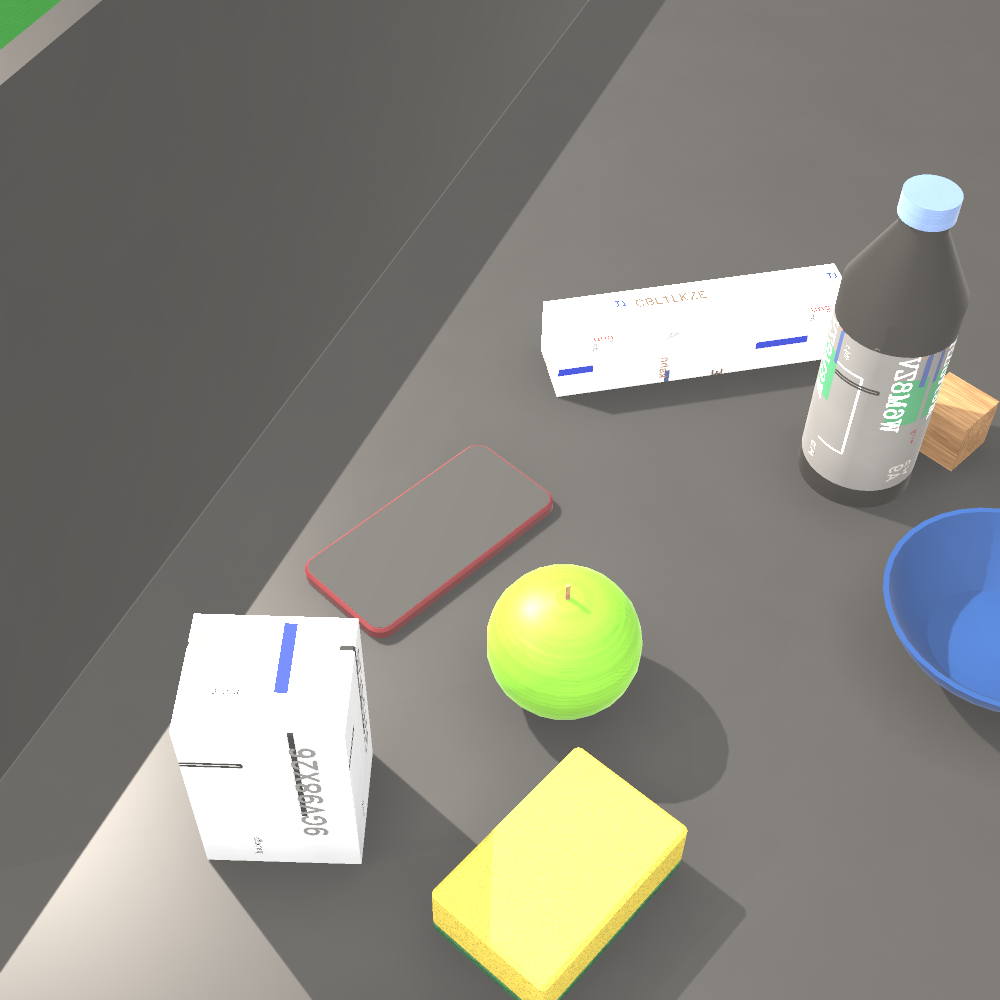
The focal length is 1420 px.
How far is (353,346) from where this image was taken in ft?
3.042

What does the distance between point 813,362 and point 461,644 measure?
0.318 metres

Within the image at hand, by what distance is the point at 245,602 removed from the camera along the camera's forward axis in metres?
0.788

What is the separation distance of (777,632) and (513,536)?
0.515ft

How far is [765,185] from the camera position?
1.047 m

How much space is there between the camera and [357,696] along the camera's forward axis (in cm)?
64.4

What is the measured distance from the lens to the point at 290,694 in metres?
0.611

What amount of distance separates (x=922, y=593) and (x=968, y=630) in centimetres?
3.1

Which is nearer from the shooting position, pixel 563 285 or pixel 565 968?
pixel 565 968

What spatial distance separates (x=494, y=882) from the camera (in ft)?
2.105

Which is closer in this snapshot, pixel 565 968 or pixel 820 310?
pixel 565 968

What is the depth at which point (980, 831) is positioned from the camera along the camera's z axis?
2.298 ft

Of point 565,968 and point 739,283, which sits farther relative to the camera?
point 739,283

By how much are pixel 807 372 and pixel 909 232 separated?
0.671 ft

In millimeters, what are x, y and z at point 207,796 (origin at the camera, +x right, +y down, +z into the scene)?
(-131, 133, 639)

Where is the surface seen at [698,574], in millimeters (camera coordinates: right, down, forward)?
(112, 42, 805)

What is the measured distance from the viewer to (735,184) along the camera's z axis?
3.438ft
